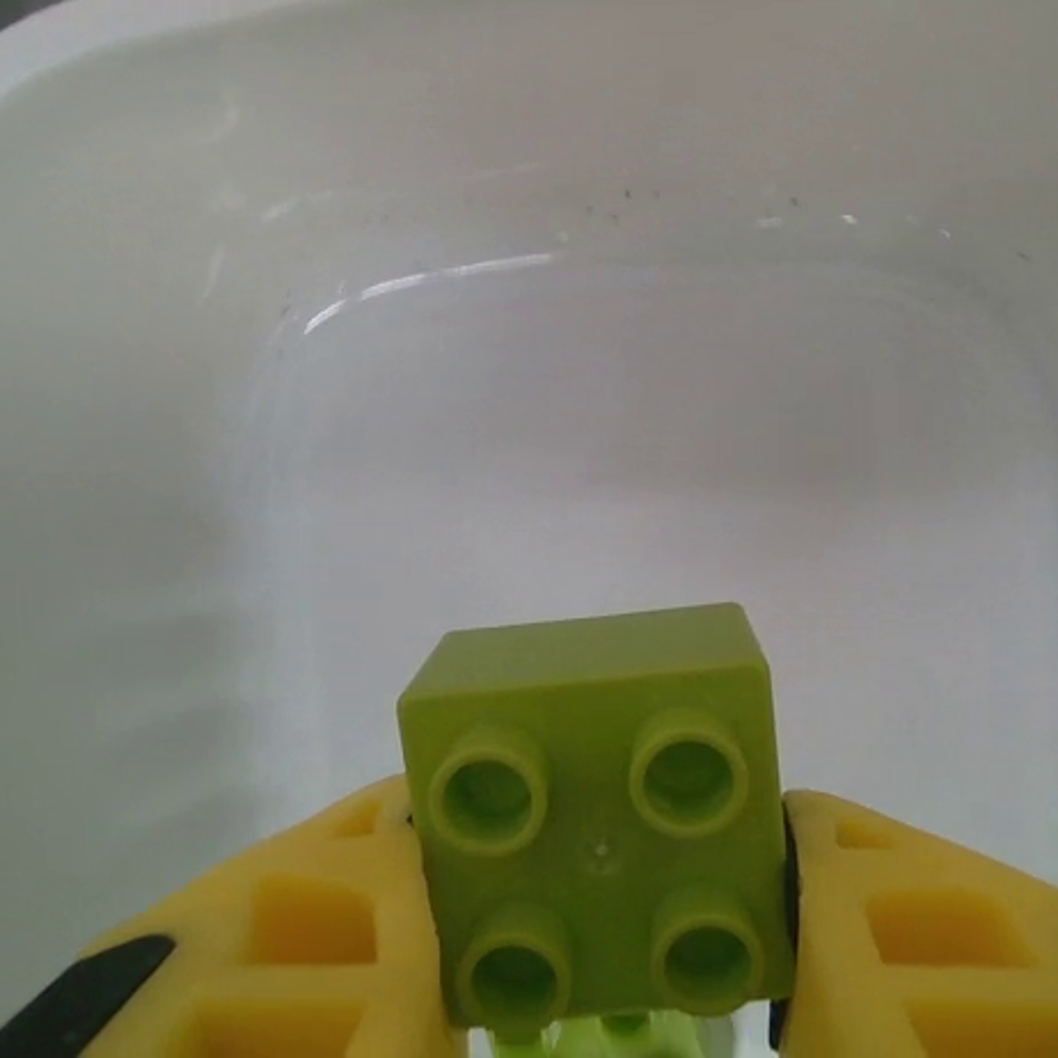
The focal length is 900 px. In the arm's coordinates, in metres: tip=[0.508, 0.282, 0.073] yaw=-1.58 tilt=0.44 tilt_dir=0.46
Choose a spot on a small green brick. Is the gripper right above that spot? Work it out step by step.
Small green brick: at (589, 759)
Going straight down, the gripper lands at: (635, 837)
Error right in the image ≈ 0.001 m
Error up in the image ≈ 0.016 m
Image right, in the arm's axes = (cos(yaw), sin(yaw)) = (cos(-1.58), sin(-1.58)) = (-0.009, -1.000)
Image up, in the arm's axes = (-sin(yaw), cos(yaw)) = (1.000, -0.009)
Move = error right * image right + error up * image up = 0.001 * (-0.009, -1.000) + 0.016 * (1.000, -0.009) = (0.016, -0.001) m
Target = tip + move = (0.508, 0.282) + (0.016, -0.001) = (0.524, 0.281) m
Distance to move = sqrt(0.016^2 + (-0.001)^2) = 0.016 m
Lined up (within 0.02 m)? 0.016 < 0.02, so yes
